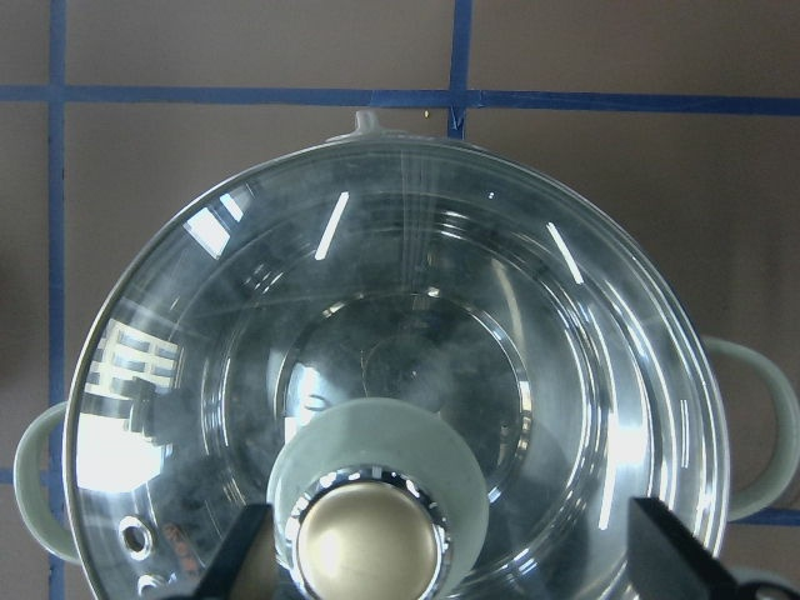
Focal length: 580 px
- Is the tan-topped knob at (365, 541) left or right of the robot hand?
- Left.
